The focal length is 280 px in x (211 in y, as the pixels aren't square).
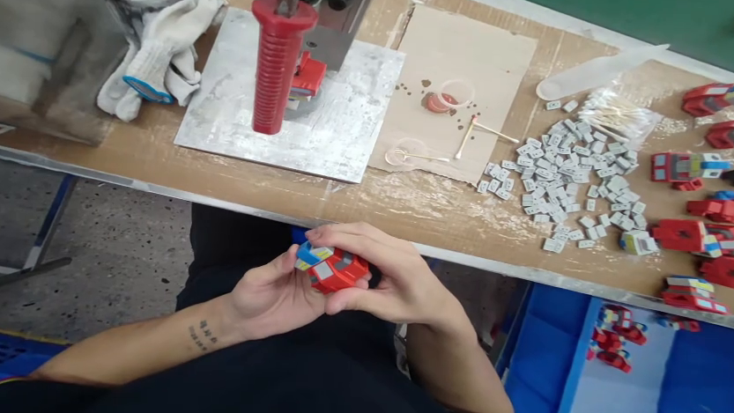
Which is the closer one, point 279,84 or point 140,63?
point 279,84

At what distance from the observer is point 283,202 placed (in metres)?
0.288

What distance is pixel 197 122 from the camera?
9.52 inches

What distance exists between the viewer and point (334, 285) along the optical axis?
21.1cm

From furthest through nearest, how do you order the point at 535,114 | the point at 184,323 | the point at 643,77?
the point at 643,77 > the point at 535,114 > the point at 184,323

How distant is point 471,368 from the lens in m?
0.297

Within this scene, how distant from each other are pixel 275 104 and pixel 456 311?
25.6cm

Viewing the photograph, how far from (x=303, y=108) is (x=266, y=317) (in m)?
0.262

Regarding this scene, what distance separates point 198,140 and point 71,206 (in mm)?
1023

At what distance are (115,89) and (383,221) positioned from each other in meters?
0.324

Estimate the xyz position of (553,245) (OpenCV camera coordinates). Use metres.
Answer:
(0.220, 0.059, 0.398)

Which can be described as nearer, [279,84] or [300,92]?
[279,84]

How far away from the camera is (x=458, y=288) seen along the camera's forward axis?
131.1cm

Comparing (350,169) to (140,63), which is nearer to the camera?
(140,63)

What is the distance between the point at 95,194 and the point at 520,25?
1257mm

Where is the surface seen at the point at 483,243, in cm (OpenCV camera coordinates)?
(13.2, 5.6, 37.1)

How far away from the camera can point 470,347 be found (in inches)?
11.21

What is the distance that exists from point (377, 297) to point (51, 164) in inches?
13.92

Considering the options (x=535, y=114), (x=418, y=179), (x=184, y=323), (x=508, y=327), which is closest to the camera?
(x=184, y=323)

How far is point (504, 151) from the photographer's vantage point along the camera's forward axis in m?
0.363

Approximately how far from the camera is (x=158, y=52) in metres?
0.184

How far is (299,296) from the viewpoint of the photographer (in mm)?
258

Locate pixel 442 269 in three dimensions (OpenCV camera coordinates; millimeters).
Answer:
(286, 332, 1242)
